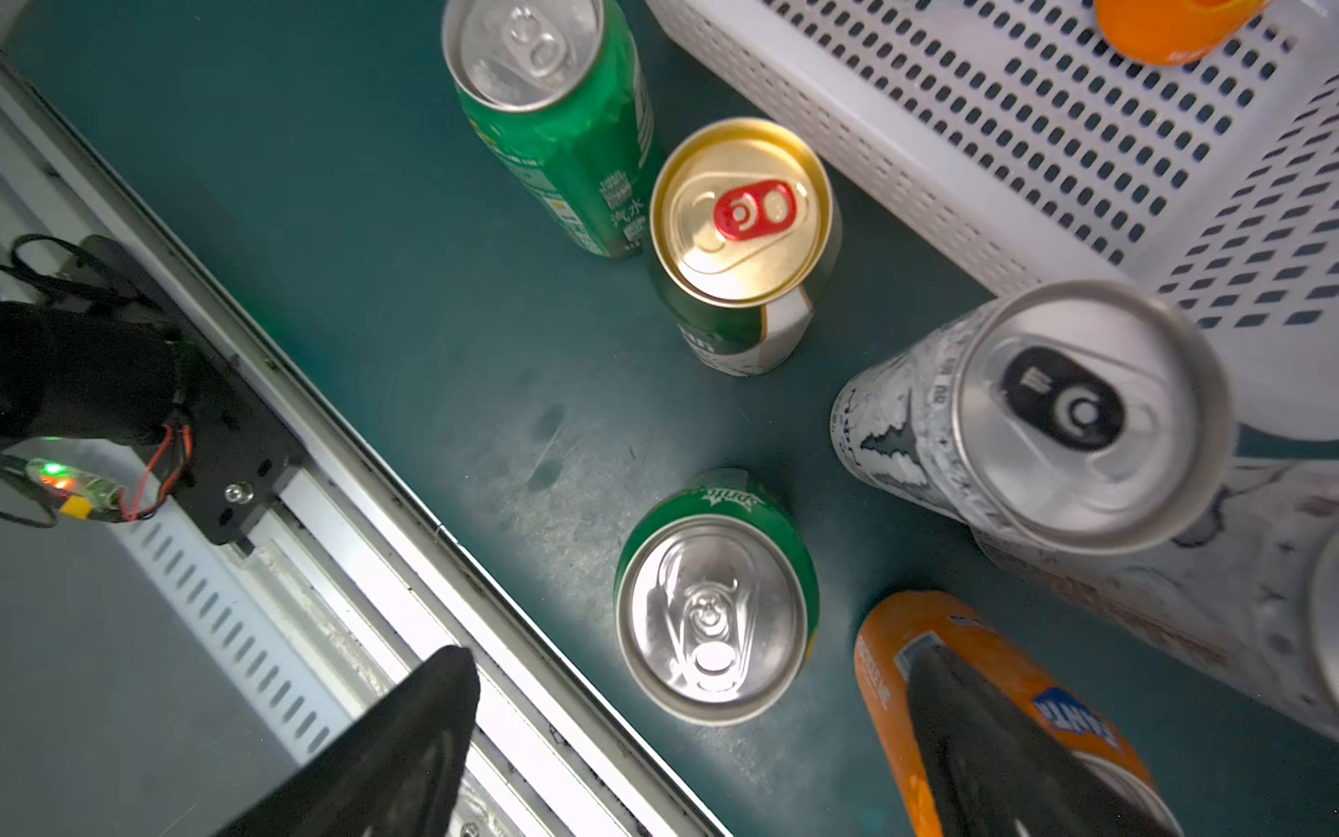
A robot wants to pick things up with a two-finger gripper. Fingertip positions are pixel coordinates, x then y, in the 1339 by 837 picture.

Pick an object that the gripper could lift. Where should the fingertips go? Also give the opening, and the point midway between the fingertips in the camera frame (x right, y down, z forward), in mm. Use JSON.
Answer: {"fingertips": [[600, 557], [841, 594]], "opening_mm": 84, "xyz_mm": [12, 53, 163]}

